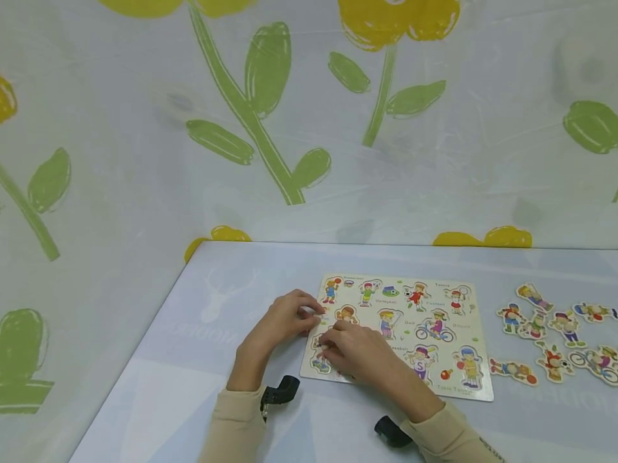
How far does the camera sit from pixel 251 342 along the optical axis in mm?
455

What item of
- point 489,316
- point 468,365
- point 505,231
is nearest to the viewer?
point 468,365

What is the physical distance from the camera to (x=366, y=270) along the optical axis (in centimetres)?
62.0

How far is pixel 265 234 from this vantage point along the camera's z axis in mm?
712

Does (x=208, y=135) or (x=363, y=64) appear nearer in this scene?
(x=363, y=64)

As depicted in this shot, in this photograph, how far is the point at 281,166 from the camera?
574 millimetres

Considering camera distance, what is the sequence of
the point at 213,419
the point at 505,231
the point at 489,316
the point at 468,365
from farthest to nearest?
the point at 505,231 → the point at 489,316 → the point at 468,365 → the point at 213,419

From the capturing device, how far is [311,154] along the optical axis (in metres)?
0.548

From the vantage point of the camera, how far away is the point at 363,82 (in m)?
0.444

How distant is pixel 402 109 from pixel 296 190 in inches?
10.08

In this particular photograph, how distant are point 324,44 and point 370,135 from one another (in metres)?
0.159

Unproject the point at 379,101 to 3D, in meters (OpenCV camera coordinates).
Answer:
(0.110, -0.225, 0.459)

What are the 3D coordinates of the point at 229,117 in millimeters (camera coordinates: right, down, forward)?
(-131, -213, 520)

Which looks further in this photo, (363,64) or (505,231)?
(505,231)

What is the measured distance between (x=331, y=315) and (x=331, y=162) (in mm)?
315

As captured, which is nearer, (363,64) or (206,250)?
(363,64)

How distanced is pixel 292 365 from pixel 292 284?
0.175 metres

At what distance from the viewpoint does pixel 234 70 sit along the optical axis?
0.462m

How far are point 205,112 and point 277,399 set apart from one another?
1.671 ft

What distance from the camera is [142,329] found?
605mm

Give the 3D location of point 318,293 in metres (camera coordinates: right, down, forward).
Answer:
(0.021, 0.138, 0.602)

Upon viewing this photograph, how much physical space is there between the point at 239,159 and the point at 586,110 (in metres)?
0.572

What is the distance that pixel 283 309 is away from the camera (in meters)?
0.494
